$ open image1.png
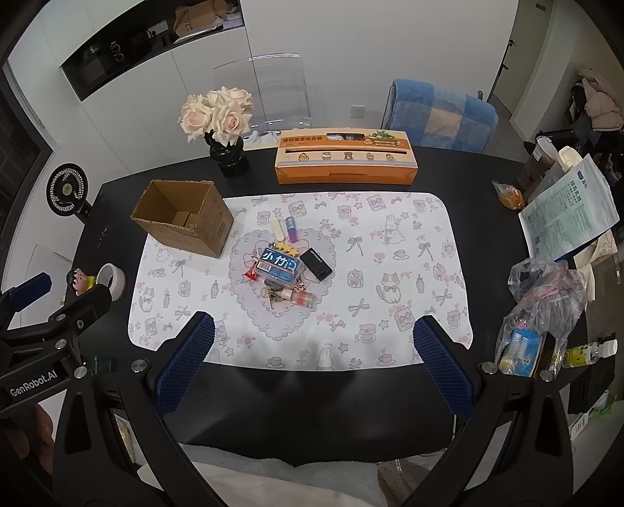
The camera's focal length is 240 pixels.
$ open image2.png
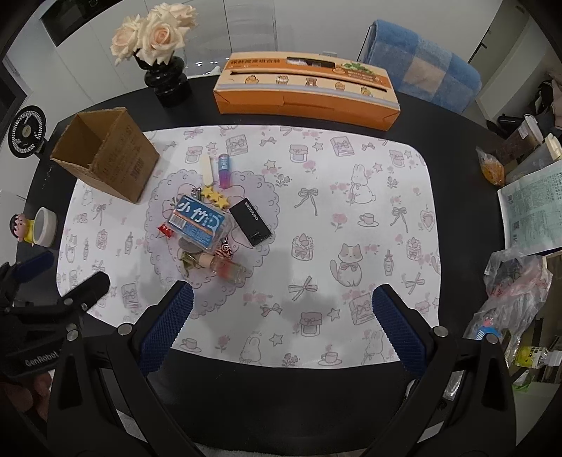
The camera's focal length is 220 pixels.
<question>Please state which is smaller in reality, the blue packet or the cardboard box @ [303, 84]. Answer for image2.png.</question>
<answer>The blue packet</answer>
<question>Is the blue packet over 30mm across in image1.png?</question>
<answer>Yes</answer>
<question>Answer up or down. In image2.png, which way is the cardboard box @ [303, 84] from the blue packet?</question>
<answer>Up</answer>
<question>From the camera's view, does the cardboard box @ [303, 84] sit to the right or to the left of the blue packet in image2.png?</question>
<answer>Right</answer>
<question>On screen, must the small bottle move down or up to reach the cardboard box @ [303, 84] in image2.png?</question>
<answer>Up</answer>
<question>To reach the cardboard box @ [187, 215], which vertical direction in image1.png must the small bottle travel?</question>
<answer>Up</answer>
